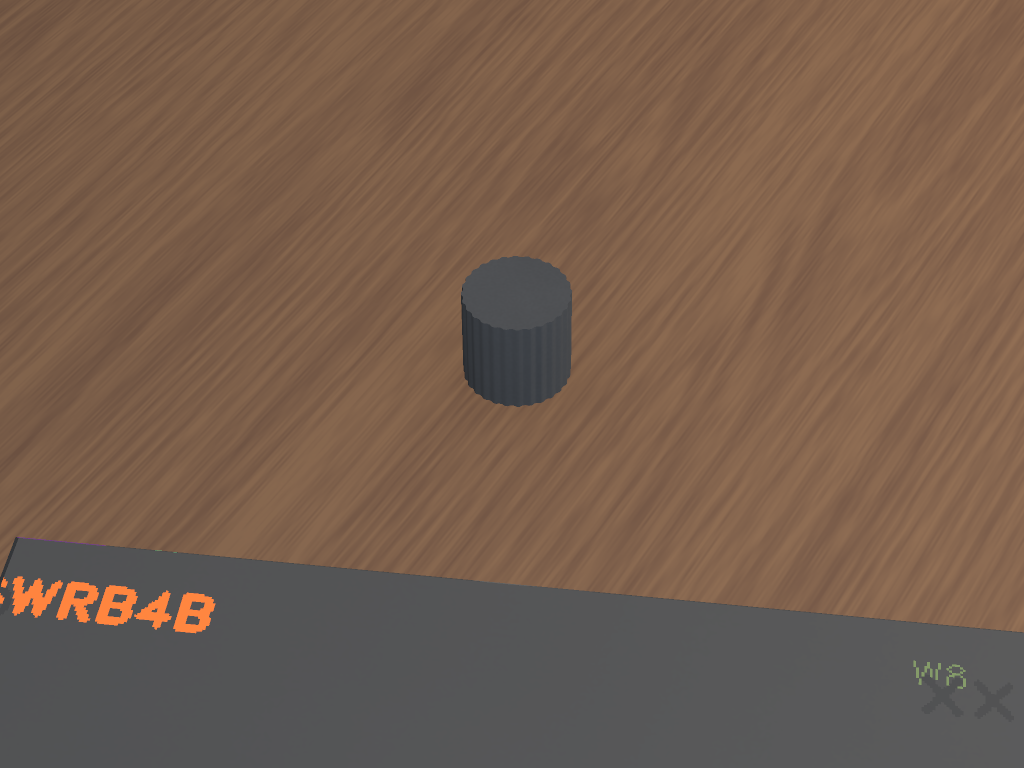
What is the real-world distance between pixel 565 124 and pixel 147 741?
1.222 ft

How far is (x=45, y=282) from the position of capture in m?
0.59

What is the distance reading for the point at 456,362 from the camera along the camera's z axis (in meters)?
0.56

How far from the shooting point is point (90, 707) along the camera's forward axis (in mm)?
287

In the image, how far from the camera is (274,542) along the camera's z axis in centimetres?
52.3

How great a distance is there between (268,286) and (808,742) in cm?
32.6

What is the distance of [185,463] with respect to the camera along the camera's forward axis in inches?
21.30

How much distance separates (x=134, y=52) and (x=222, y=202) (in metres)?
0.07

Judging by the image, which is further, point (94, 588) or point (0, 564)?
point (0, 564)

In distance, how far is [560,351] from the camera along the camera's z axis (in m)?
0.55

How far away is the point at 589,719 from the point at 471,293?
0.27m

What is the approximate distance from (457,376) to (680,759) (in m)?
0.29

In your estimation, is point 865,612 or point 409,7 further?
point 409,7

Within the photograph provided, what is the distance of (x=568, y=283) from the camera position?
548 millimetres

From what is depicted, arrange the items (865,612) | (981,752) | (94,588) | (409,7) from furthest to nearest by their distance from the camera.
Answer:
(409,7) > (865,612) > (94,588) > (981,752)

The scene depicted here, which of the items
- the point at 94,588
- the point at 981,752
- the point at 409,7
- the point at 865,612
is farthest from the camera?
the point at 409,7

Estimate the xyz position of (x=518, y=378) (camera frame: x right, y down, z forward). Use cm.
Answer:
(0.2, -0.1, 54.7)

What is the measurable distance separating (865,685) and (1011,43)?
0.41m

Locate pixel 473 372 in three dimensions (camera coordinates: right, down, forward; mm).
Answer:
(-9, -3, 554)

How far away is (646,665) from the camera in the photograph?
291 mm

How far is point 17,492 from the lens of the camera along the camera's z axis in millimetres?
535

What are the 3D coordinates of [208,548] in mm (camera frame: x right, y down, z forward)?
(-69, 37, 522)
